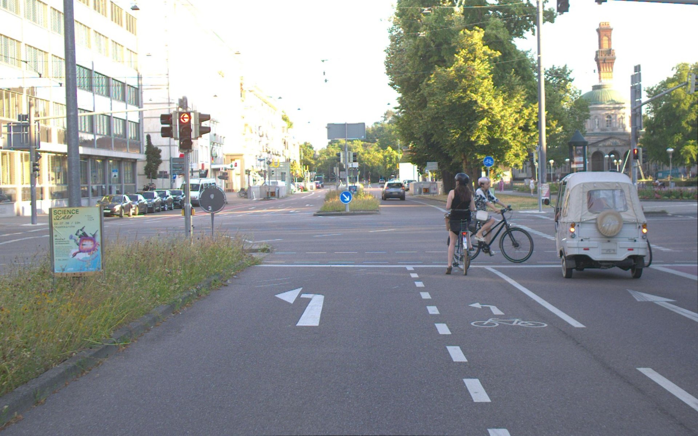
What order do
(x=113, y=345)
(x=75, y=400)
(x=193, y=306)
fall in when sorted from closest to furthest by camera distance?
(x=75, y=400) → (x=113, y=345) → (x=193, y=306)

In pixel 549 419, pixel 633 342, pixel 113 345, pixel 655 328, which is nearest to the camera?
pixel 549 419

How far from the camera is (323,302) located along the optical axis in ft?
52.6

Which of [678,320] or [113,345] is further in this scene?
[678,320]

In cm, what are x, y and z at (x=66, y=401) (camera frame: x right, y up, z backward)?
(-196, -131, -871)

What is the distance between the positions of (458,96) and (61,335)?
6932 cm

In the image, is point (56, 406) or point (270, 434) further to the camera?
point (56, 406)

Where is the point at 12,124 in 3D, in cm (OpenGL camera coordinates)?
(-1751, 464, -6531)

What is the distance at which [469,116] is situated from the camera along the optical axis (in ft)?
261

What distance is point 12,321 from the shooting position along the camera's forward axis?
10571 mm

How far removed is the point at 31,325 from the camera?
10522 mm

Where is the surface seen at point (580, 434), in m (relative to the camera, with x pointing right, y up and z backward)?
(1.45, -1.36, -7.71)

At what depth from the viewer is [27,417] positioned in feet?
26.5

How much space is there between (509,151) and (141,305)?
215 ft

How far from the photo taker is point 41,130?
65.3 m

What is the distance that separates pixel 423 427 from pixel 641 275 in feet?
44.1

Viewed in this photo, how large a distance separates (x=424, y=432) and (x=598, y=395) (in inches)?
73.3

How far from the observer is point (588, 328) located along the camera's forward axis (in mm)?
13412

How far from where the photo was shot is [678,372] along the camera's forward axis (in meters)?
10.3

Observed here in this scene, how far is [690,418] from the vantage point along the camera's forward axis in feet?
27.2

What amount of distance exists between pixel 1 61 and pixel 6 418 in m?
67.8

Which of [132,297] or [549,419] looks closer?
[549,419]

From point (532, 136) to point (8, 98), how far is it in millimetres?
32150
